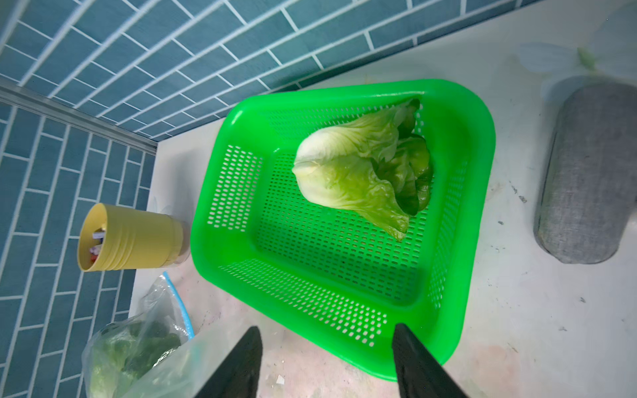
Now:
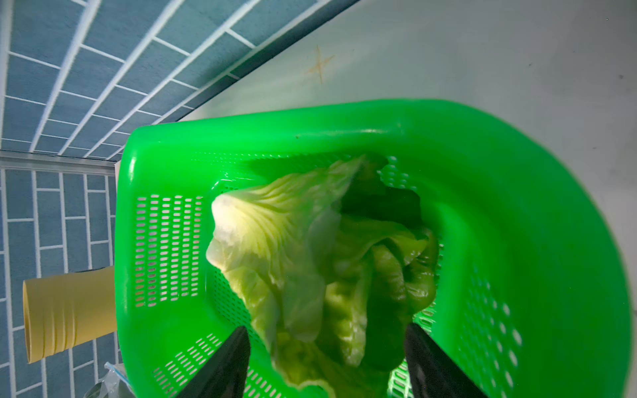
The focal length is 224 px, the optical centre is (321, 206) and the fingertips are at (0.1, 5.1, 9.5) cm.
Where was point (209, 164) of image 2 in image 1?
[278, 133]
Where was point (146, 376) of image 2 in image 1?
[213, 269]
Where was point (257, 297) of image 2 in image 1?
[351, 163]
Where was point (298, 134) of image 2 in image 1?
[369, 95]
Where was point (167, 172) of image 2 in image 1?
[250, 132]
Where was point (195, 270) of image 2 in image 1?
[247, 211]
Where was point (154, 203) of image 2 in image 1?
[236, 152]
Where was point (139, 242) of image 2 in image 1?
[221, 176]
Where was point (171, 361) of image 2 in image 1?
[230, 264]
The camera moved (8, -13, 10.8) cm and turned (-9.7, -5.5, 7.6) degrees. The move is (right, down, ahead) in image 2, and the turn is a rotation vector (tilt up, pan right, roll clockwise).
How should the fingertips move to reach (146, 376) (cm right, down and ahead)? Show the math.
In image 1: (213, 269)
Lens distortion: small
With the camera's turn undone = (213, 269) rotated by (9.7, 5.5, -7.6) degrees = (248, 239)
Disparity in y = 239 - 376 = -137 px
Pixels from centre = 239 - 206 = 33 px
Depth = (focal length · move down - pixels from centre · move ahead) / disparity = (224 · (-13) - 33 · 10.8) / (-137) = (-2912 - 356.4) / (-137) = -3268.4 / (-137) = 23.9 cm
Right of the camera ≈ -18.8 cm
Down from the camera ≈ 17.0 cm
From the fingertips = (right, down, depth) - fingertips = (-18.8, 17.0, 23.9) - (0.1, 5.1, 9.5) = (-18.9, 11.9, 14.4) cm
Between the fingers? no
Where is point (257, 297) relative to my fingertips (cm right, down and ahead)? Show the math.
In image 1: (351, 163)
Lens distortion: small, but non-square pixels can throw off triangulation
Estimated depth ≈ 10.8 cm
Right of the camera ≈ -3.1 cm
Down from the camera ≈ 4.1 cm
From the fingertips = (right, down, depth) - fingertips = (-3.1, 4.1, 10.8) - (0.1, 5.1, 9.5) = (-3.2, -1.0, 1.3) cm
Between the fingers? no
